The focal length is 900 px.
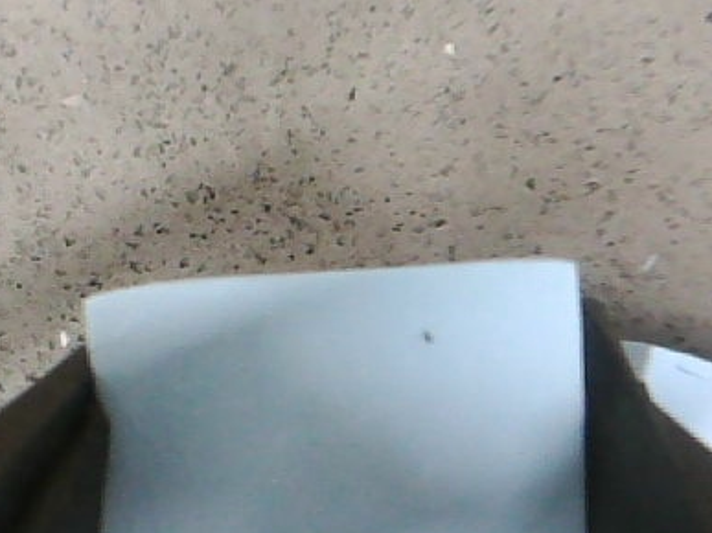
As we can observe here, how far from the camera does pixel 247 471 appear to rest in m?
0.10

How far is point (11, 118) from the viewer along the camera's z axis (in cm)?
23.6

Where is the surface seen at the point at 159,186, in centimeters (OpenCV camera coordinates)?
(-5.2, -2.1, 23.6)

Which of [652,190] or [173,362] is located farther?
[652,190]

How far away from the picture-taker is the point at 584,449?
0.347 feet

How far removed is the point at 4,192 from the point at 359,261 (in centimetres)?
9.4

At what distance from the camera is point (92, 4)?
0.784ft

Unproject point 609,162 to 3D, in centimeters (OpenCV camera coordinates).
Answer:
(6.8, -2.8, 23.9)

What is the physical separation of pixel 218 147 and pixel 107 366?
0.14m

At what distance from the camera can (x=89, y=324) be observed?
0.11m

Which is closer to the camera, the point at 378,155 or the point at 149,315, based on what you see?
the point at 149,315

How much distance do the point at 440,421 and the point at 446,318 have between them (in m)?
0.01

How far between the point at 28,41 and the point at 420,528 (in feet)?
0.61

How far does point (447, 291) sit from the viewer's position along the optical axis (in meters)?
0.10

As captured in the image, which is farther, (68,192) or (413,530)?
(68,192)

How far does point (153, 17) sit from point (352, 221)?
76 millimetres

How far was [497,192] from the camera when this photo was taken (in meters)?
0.24

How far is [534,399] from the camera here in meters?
0.10

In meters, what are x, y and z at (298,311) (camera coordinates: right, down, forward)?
(-0.007, 0.005, 0.105)

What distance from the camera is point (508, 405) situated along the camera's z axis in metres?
0.10

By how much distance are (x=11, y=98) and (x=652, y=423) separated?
0.645 ft
